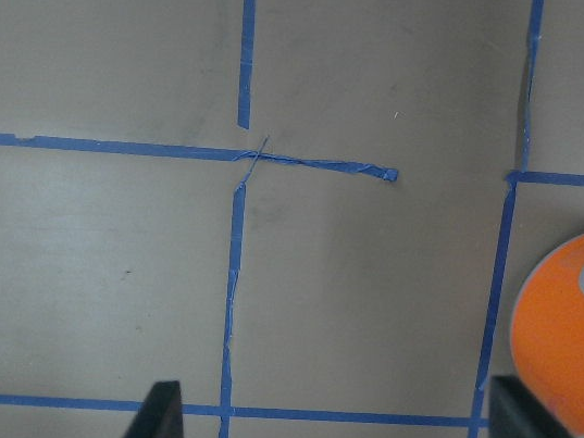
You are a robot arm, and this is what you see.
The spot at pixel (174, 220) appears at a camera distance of 437 millimetres.
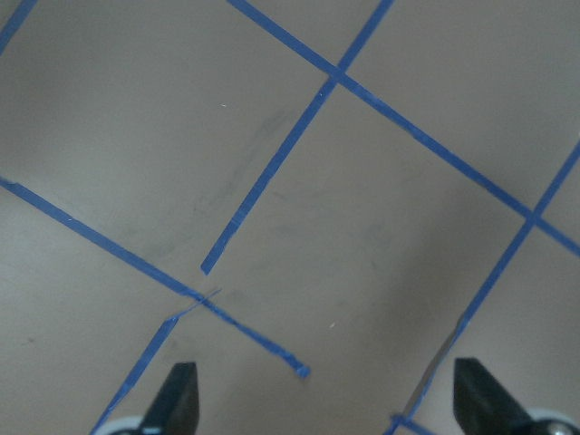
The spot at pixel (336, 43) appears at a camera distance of 372 millimetres.
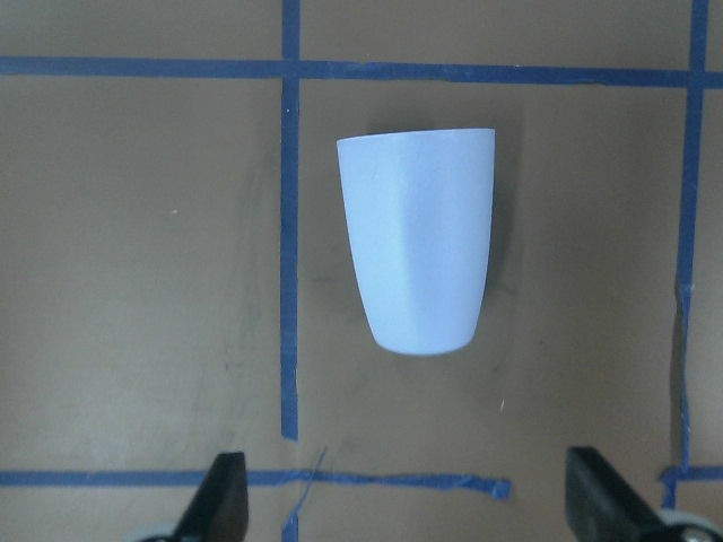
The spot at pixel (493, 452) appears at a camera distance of 320 millimetres.
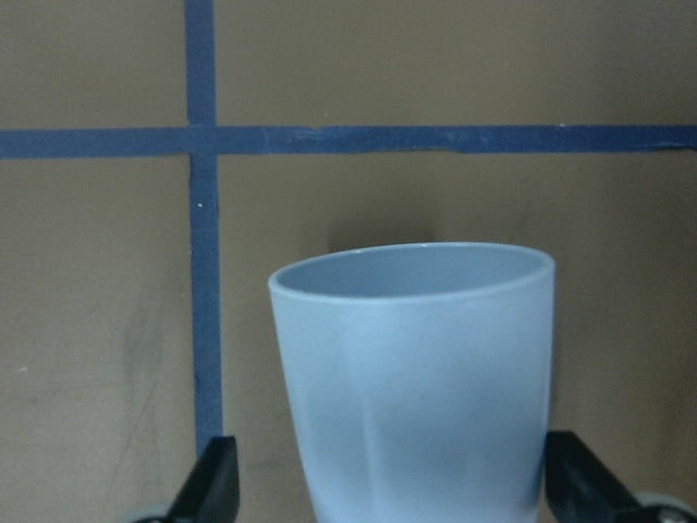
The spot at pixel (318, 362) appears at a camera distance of 134 millimetres.
